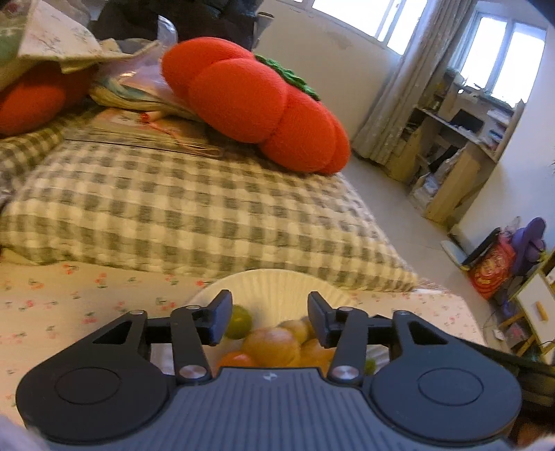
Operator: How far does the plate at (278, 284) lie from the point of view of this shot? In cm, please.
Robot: Roughly 25.2 cm
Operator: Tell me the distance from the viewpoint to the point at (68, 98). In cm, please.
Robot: Roughly 29.7 cm
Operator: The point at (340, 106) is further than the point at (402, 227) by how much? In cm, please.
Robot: Roughly 55.6 cm
